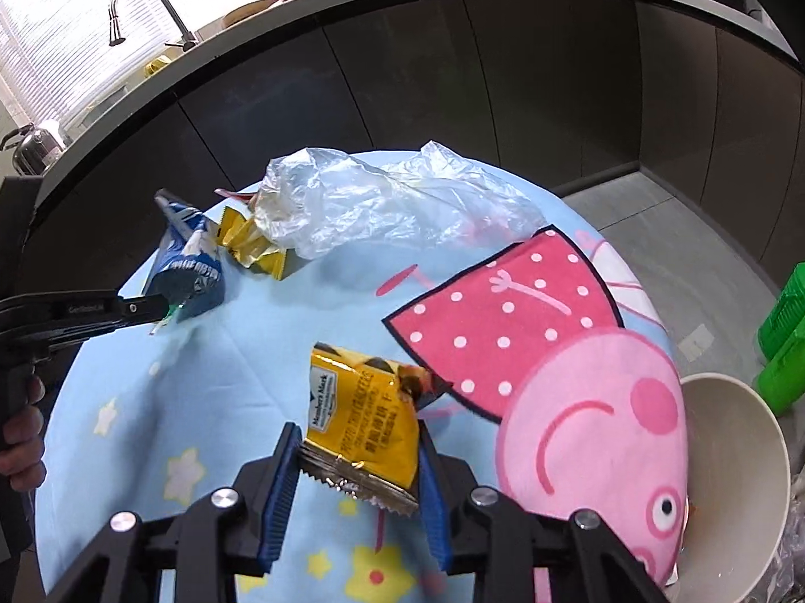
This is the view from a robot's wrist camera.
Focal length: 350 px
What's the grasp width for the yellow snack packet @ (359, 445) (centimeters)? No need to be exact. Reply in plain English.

4 cm or so.

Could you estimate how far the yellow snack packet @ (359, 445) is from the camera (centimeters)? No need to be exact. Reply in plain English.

11 cm from the camera.

